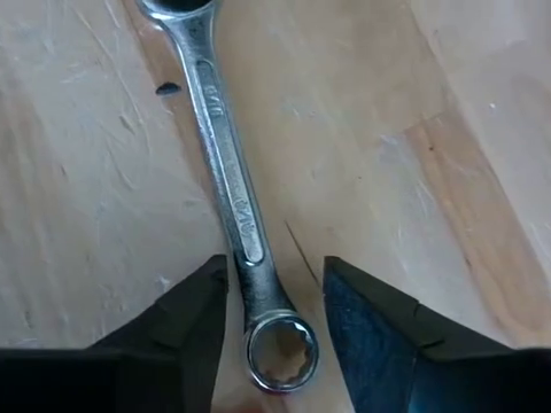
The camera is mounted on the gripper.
Find a wooden table. Give the pixel, then the depth in cm. <13, 207>, 9.4 cm
Point to a slim silver wrench. <225, 172>
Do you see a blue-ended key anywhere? No.
